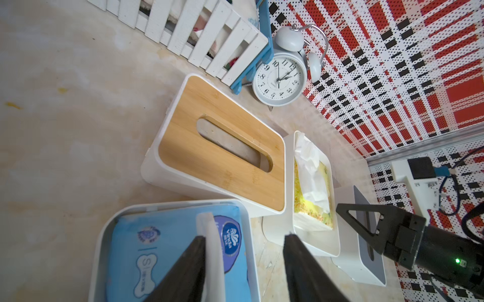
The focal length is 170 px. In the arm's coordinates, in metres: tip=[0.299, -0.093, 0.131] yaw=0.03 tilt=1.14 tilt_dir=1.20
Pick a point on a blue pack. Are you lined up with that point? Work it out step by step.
Blue pack: pixel (167, 251)
Spot straight below the gripper: (169, 249)
Offset right in the picture ≈ -0.022 m
Offset up in the picture ≈ -0.002 m
Picture right, in the arm's axes = (cos(yaw), sin(yaw)) = (cos(0.03), sin(0.03)) = (1.000, 0.030)
Picture up, in the arm's axes = (-sin(yaw), cos(yaw)) = (-0.030, 1.000)
Move = offset right · picture right + offset up · picture up = -0.022 · (1.000, 0.030) + (-0.002) · (-0.030, 1.000) = (-0.022, -0.003) m
New position = tip + move = (0.299, -0.093) + (-0.022, -0.003) = (0.277, -0.096) m
Distance to move = √((-0.022)² + (-0.003)²) = 0.022 m
Lined up (within 0.02 m)? 0.022 ≥ 0.02, so no
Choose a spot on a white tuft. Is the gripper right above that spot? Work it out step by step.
White tuft: pixel (209, 235)
Spot straight below the gripper: (169, 249)
Offset right in the picture ≈ -0.020 m, after correcting for the viewing angle (in raw pixels, the point is right of the landing spot)
Offset up in the picture ≈ 0.004 m
Picture right, in the arm's axes = (cos(yaw), sin(yaw)) = (cos(0.03), sin(0.03)) = (1.000, 0.030)
Picture up, in the arm's axes = (-sin(yaw), cos(yaw)) = (-0.030, 1.000)
Move = offset right · picture right + offset up · picture up = -0.020 · (1.000, 0.030) + 0.004 · (-0.030, 1.000) = (-0.020, 0.003) m
New position = tip + move = (0.299, -0.093) + (-0.020, 0.003) = (0.279, -0.090) m
Distance to move = √((-0.020)² + 0.003²) = 0.02022 m
Lined up (within 0.02 m)? 0.02022 ≥ 0.02, so no
